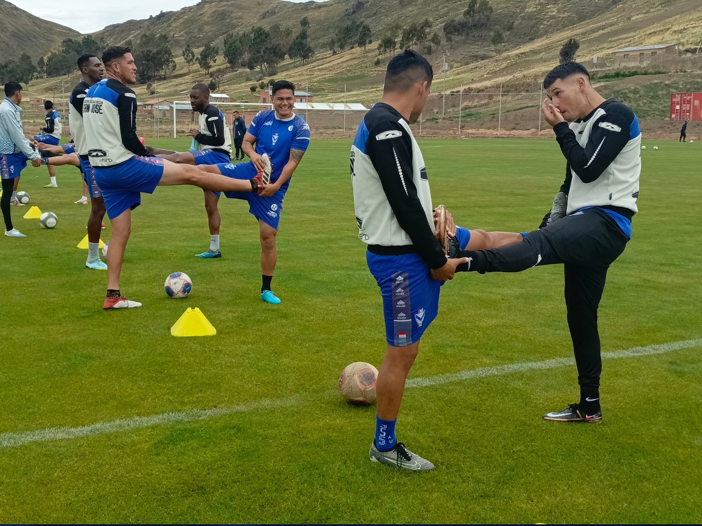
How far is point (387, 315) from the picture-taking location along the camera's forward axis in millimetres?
3812

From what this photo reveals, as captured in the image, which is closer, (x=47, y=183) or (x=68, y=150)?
(x=68, y=150)

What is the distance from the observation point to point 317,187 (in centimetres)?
1912

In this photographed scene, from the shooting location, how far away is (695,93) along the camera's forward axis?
194ft

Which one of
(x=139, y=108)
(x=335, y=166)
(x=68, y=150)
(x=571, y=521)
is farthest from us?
(x=139, y=108)

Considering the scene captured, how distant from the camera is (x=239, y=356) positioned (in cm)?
582

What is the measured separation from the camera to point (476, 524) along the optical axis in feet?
11.1

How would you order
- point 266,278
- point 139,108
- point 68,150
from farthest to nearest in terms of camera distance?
point 139,108 > point 68,150 > point 266,278

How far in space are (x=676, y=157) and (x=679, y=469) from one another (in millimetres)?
31768

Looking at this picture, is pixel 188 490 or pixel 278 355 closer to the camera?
pixel 188 490

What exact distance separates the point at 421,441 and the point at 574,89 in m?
2.50

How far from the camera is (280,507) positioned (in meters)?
3.51

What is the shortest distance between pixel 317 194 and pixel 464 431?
13590 millimetres

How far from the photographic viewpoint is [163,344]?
6117 mm

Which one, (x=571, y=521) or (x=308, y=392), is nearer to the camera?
(x=571, y=521)

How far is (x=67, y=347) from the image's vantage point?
5.99 meters

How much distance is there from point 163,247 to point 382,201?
25.2ft

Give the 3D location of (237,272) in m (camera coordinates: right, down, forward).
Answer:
(-1.55, 0.12, 9.08)

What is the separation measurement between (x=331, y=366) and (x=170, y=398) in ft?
4.45

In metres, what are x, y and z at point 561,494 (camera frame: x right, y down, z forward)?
(1.17, 1.29, 3.67)

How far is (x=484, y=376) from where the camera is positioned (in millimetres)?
5381

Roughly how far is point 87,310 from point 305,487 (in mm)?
4381

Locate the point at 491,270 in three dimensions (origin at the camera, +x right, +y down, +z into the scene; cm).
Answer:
(84, 4, 397)
